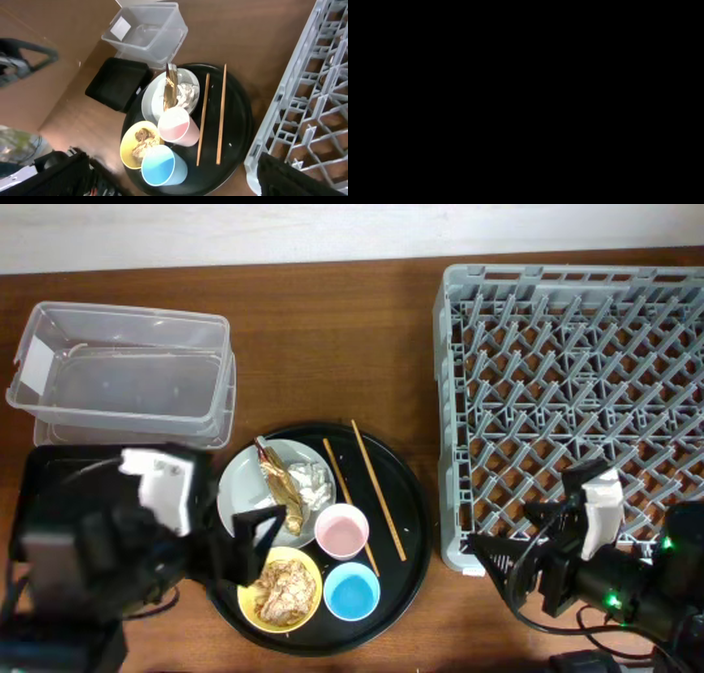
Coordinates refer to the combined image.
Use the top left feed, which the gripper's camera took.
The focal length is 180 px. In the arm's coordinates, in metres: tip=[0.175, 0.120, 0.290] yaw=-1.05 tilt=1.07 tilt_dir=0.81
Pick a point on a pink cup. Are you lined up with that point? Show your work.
Pink cup: pixel (177, 125)
Where the gripper would land if lowered straight down: (250, 195)
Gap right in the picture ~ -0.119 m
Gap up in the picture ~ 0.138 m
Picture right, in the arm's axes = (cos(yaw), sin(yaw)) = (cos(-1.05), sin(-1.05)) = (0.498, -0.867)
Picture up, in the arm's axes = (-sin(yaw), cos(yaw)) = (0.867, 0.498)
Move = gap right * picture right + gap up * picture up = -0.119 * (0.498, -0.867) + 0.138 * (0.867, 0.498) = (0.060, 0.172) m
Target = tip + move = (0.175, 0.120) + (0.060, 0.172) = (0.235, 0.292) m
Distance to move = sqrt(0.060**2 + 0.172**2) = 0.182 m
Lined up (within 0.02 m)? 0.182 >= 0.02, so no
